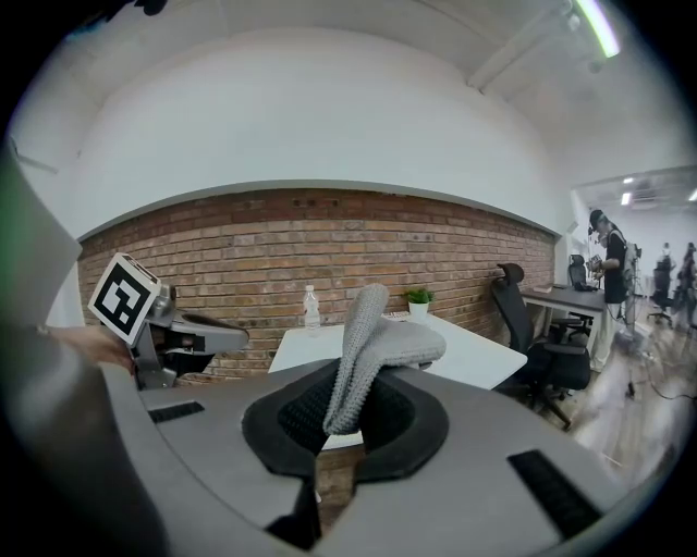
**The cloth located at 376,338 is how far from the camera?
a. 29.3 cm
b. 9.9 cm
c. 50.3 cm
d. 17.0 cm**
b

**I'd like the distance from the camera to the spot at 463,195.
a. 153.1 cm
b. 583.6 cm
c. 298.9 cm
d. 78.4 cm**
d

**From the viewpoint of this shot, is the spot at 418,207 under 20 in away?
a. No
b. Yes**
a

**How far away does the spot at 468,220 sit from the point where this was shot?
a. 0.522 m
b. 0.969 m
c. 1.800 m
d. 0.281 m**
b

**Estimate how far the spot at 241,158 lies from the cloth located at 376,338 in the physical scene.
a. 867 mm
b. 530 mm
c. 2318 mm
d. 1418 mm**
a

